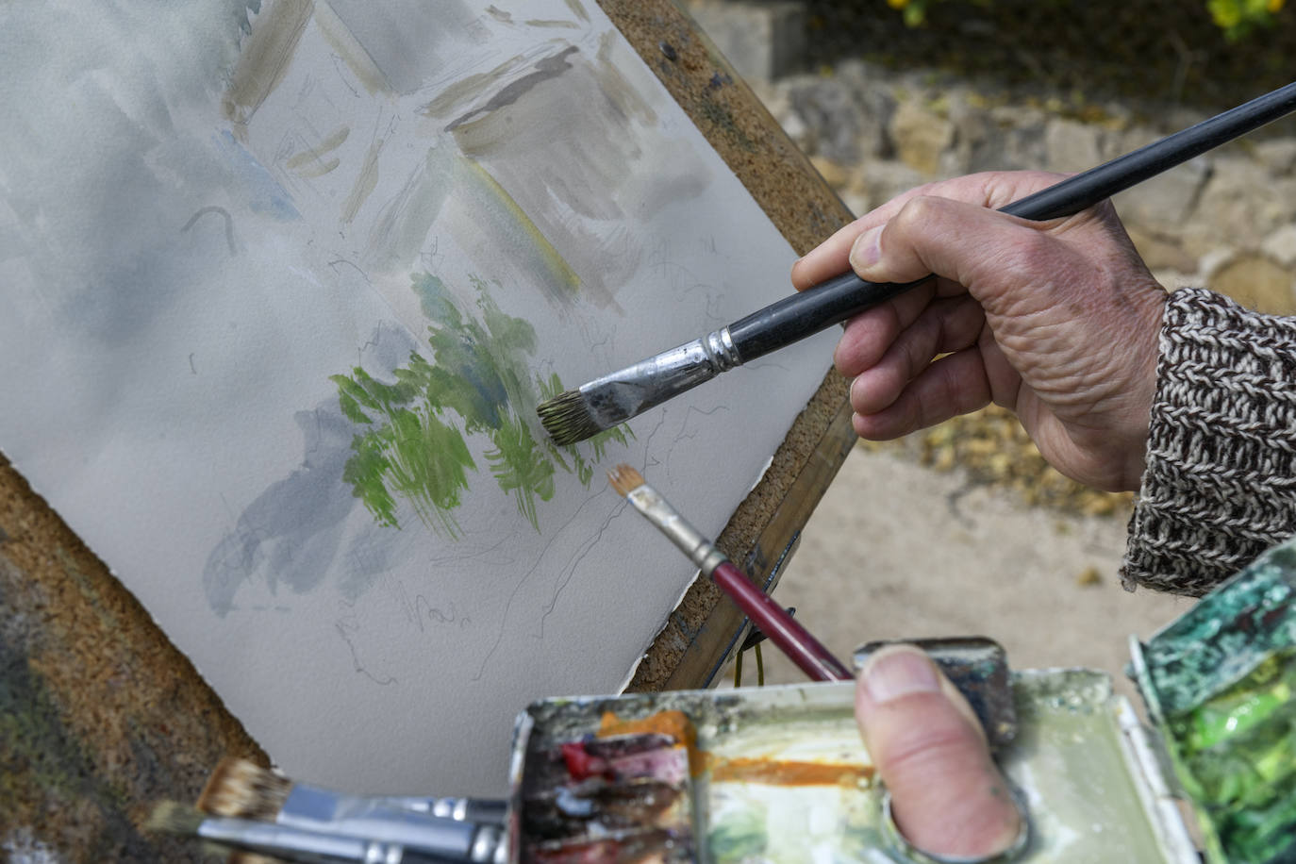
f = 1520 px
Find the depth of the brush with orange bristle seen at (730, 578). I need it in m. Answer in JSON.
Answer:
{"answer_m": 0.387}
